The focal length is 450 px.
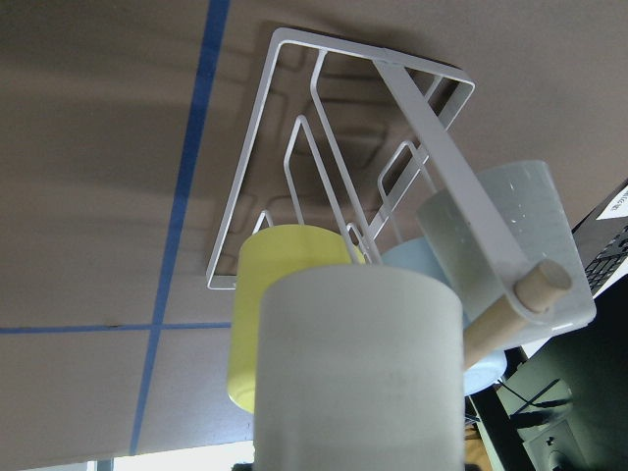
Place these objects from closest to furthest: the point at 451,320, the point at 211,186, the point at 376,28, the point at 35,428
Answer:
the point at 451,320 → the point at 376,28 → the point at 211,186 → the point at 35,428

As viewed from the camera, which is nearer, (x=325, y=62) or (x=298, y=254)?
(x=298, y=254)

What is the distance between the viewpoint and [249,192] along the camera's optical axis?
32.8 centimetres

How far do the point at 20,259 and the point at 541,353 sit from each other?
0.67 m

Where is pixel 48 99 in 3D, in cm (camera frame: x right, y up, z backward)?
(-14.3, 7.2, -24.3)

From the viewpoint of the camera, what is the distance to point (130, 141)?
0.904ft

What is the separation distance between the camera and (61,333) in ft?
1.36

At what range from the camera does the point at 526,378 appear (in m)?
0.71

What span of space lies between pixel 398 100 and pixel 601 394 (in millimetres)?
532

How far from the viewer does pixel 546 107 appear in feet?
1.09

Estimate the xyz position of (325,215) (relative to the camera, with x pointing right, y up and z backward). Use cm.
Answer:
(0.8, 1.5, -36.5)

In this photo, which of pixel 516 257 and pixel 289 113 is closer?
pixel 516 257

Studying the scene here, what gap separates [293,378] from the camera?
119 mm

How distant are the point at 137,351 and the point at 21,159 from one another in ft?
0.86

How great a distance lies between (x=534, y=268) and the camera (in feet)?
0.52

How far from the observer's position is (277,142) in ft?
0.98

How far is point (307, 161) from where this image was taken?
0.32m

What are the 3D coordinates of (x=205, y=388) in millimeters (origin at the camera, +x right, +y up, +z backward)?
(-140, -197, -581)

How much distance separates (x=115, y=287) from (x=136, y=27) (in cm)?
22.9

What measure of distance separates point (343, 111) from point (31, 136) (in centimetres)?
18.4

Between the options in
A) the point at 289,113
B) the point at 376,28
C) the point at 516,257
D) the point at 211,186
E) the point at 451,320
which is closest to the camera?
the point at 451,320

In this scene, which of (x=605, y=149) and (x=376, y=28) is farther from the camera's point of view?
(x=605, y=149)

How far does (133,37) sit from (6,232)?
0.566 ft
